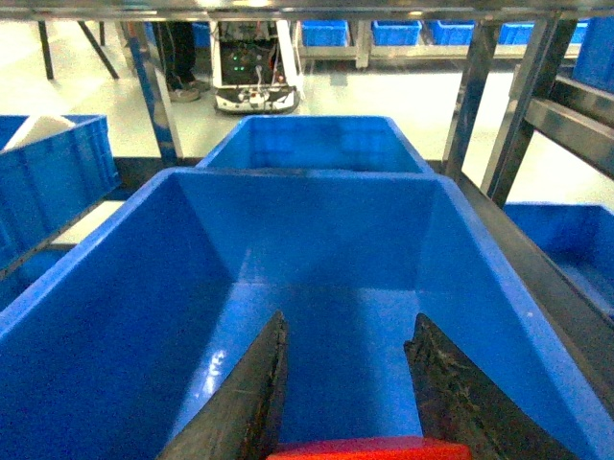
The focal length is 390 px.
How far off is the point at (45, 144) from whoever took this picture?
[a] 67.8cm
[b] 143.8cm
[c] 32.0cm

[a] 67.8cm

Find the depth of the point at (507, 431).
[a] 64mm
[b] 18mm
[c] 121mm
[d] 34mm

[a] 64mm

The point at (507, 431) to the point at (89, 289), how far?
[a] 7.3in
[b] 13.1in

[b] 13.1in

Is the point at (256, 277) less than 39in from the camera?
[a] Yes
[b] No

[a] Yes

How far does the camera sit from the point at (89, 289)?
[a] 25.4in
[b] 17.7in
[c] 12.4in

[c] 12.4in

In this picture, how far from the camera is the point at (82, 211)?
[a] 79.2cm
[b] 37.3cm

[a] 79.2cm

